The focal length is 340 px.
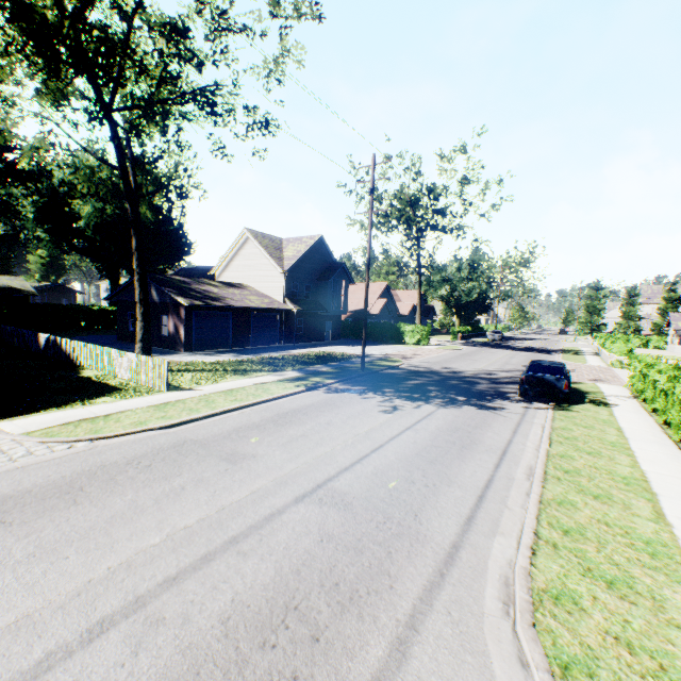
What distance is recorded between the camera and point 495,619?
3.97 m

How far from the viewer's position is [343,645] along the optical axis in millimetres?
3576

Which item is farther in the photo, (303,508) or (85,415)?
(85,415)

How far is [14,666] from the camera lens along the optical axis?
127 inches

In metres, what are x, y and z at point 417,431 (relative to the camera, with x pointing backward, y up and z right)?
(-10.26, -2.74, 2.32)

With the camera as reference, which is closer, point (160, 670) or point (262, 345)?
point (160, 670)

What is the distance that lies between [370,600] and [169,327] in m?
25.2

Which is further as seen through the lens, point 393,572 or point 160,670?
point 393,572

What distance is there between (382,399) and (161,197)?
56.9ft

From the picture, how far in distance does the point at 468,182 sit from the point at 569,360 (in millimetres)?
18638

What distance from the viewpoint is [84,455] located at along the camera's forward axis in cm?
759

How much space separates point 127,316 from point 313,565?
30.3m

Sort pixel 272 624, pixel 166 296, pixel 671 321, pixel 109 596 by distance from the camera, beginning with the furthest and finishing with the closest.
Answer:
pixel 671 321, pixel 166 296, pixel 109 596, pixel 272 624

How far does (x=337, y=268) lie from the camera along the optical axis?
36469 mm

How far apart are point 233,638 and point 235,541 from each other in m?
1.57

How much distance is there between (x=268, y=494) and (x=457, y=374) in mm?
16681

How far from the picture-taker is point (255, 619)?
12.5 feet

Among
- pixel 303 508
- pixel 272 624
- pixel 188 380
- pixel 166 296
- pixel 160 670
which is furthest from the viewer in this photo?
pixel 166 296

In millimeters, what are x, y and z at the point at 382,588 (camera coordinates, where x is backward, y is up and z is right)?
(-4332, -3161, 535)

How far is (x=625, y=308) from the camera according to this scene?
6625 cm

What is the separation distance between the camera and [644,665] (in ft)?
11.3

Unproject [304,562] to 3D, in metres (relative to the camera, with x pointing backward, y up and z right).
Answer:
(-4.73, -3.08, -0.49)

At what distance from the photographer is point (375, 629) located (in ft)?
12.4
